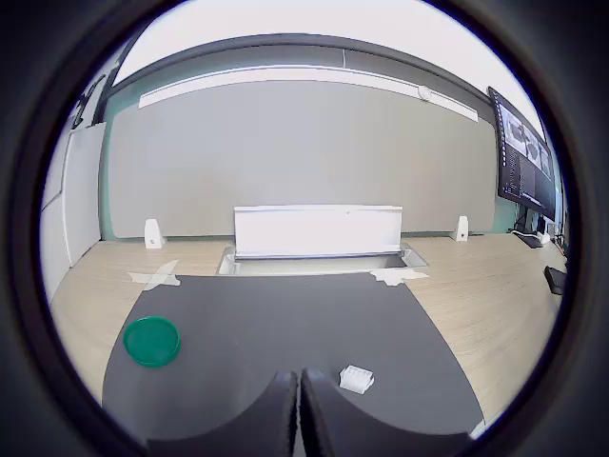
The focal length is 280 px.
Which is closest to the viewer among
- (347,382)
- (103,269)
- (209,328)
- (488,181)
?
(347,382)

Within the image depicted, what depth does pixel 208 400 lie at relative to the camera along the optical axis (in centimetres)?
16.8

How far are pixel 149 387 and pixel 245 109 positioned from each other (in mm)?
448

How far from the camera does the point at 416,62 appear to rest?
1.252 feet

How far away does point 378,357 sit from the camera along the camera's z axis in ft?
0.769

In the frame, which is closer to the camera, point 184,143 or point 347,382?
point 347,382

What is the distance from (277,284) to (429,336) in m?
0.220

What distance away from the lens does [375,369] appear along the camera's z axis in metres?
0.218

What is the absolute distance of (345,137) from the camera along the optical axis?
44.5 centimetres

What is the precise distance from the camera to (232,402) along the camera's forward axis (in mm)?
173

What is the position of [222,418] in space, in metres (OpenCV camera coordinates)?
(-0.070, 0.151, 0.150)

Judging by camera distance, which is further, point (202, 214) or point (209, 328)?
point (202, 214)

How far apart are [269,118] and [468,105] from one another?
0.483 metres

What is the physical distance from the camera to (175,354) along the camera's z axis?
214 mm

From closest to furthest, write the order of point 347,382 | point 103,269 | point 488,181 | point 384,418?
1. point 384,418
2. point 347,382
3. point 103,269
4. point 488,181

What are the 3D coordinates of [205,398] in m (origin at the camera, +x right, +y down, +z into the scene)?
(-0.090, 0.143, 0.170)

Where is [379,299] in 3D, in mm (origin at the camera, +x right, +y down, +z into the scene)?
(94, 83, 337)

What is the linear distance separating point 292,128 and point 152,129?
286mm

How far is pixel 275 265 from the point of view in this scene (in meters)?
0.466

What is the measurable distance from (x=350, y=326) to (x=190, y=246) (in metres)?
0.351

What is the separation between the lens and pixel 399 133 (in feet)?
1.469

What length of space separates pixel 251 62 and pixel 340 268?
420 mm
